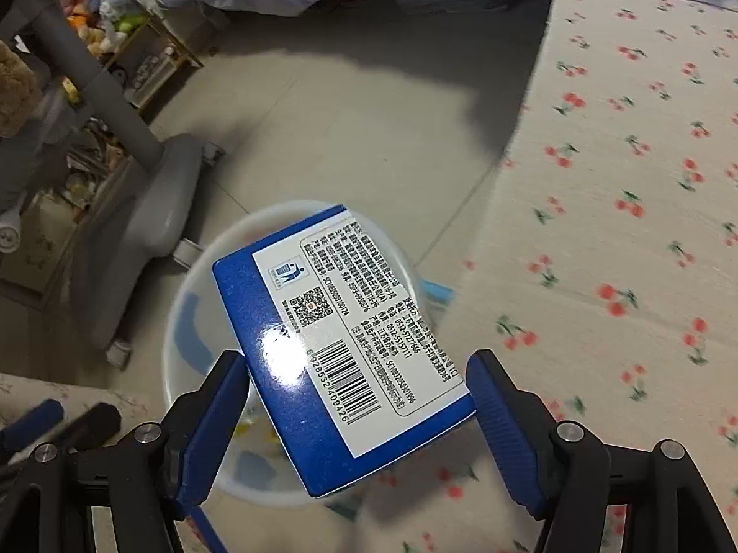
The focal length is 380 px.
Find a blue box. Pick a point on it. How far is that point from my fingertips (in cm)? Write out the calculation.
Where the fingertips would meet: pixel (361, 363), depth ≈ 12.9 cm
Blue box: pixel (353, 377), depth ≈ 11.0 cm
Ahead = object depth − fingertip depth = 11.0 − 12.9 = -1.9 cm
Right of the fingertips ≈ -0.3 cm
Down from the fingertips ≈ -0.1 cm
Total distance = √(ahead² + right² + down²) = √((-1.9)² + (-0.3)² + (-0.1)²) = 1.9 cm
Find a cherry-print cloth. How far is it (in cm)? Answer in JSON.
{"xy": [657, 273], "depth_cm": 12.4}
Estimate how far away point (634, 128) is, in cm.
15.0
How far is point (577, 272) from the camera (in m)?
0.14
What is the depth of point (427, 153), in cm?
60.8
